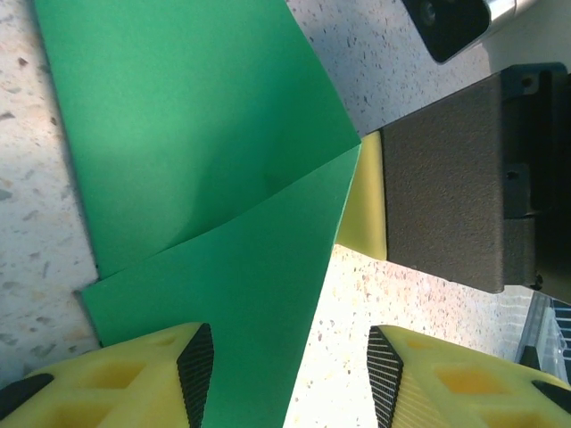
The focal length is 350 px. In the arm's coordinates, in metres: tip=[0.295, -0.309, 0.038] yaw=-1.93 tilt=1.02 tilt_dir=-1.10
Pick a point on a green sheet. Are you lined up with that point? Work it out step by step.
Green sheet: pixel (212, 138)
Going straight down, the gripper lands at: (290, 341)
Error right in the image ≈ -0.014 m
Error up in the image ≈ 0.060 m
Image right, in the arm's axes = (cos(yaw), sin(yaw)) = (cos(-1.93), sin(-1.93)) = (-0.352, -0.936)
Image up, in the arm's axes = (-sin(yaw), cos(yaw)) = (0.936, -0.352)
Move = error right * image right + error up * image up = -0.014 * (-0.352, -0.936) + 0.060 * (0.936, -0.352) = (0.061, -0.008) m
Target = tip + move = (0.295, -0.309) + (0.061, -0.008) = (0.356, -0.317) m
Length of the move = sqrt(0.061^2 + (-0.008)^2) = 0.062 m
Lined up (within 0.02 m)? 0.062 >= 0.02, so no
